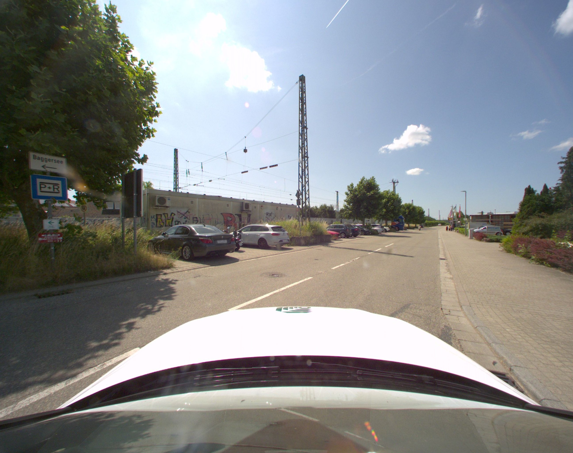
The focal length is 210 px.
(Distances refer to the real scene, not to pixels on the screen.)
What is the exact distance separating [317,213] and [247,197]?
2010 inches

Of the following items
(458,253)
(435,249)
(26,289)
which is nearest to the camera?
(26,289)

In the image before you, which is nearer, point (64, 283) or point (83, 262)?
point (64, 283)

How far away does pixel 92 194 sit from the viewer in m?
8.45

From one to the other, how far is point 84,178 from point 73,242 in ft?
7.78

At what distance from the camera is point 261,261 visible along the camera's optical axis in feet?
29.6

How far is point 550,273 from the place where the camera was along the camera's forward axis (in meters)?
6.73

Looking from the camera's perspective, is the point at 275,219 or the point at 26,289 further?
the point at 275,219

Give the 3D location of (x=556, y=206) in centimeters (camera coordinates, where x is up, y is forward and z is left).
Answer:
(172, 1982, -2462)

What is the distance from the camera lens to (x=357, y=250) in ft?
42.8

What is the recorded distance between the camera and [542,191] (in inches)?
810

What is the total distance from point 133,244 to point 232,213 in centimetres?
1102

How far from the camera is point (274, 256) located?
10.0 meters

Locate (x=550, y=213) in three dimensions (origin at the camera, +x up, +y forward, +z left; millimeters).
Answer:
(1093, 19711, -23894)

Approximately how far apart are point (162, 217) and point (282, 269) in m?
10.2

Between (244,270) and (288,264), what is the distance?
184cm

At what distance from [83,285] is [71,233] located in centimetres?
290

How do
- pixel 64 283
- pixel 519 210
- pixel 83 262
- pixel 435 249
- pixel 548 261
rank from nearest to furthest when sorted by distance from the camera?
1. pixel 64 283
2. pixel 83 262
3. pixel 548 261
4. pixel 435 249
5. pixel 519 210

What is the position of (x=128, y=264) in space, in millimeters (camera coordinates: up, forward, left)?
(-1130, 6232, 4706)

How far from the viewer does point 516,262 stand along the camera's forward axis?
8.86 meters

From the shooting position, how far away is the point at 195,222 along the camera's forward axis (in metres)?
15.4

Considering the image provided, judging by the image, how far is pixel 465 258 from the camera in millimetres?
9892

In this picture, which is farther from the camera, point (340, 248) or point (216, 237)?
point (340, 248)
